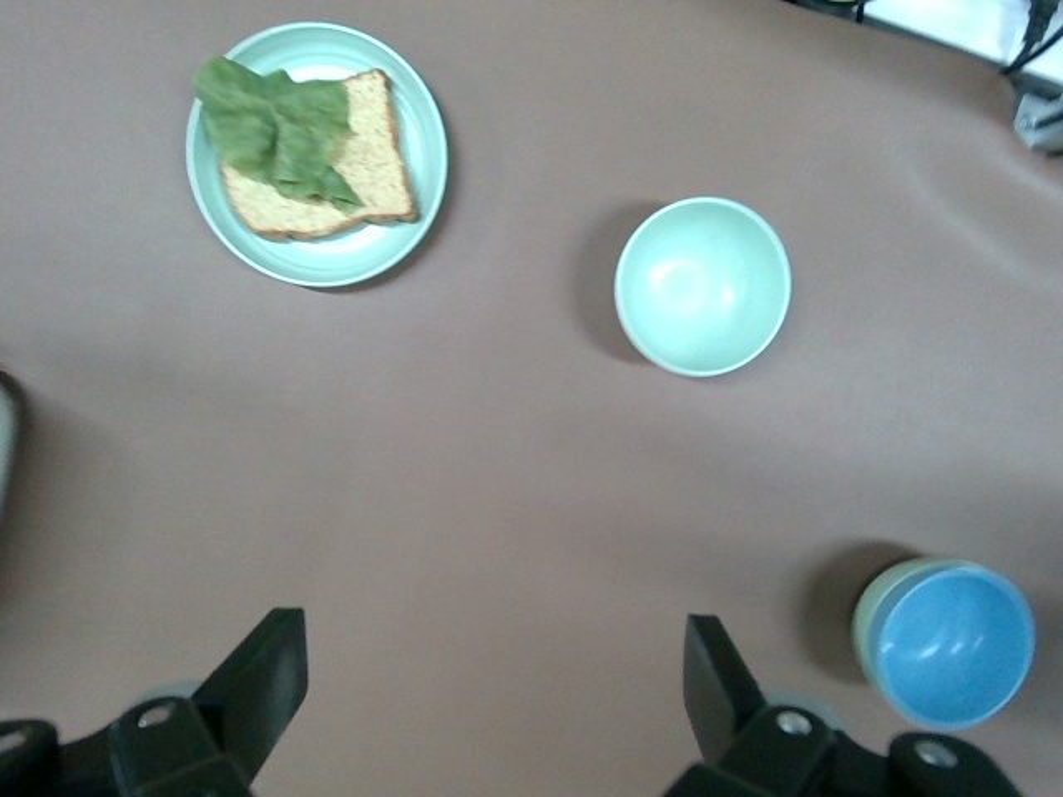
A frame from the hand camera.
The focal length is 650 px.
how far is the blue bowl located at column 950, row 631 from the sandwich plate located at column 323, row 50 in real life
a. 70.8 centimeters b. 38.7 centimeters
a. 70.8 centimeters
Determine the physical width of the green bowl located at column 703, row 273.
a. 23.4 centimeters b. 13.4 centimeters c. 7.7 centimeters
b. 13.4 centimeters
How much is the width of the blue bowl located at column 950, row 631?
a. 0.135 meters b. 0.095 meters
a. 0.135 meters
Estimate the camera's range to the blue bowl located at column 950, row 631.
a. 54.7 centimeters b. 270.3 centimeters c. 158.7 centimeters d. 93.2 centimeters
a. 54.7 centimeters
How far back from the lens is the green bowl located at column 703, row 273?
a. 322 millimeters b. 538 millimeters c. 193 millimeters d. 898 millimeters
b. 538 millimeters
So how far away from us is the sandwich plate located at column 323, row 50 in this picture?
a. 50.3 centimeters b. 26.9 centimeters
a. 50.3 centimeters
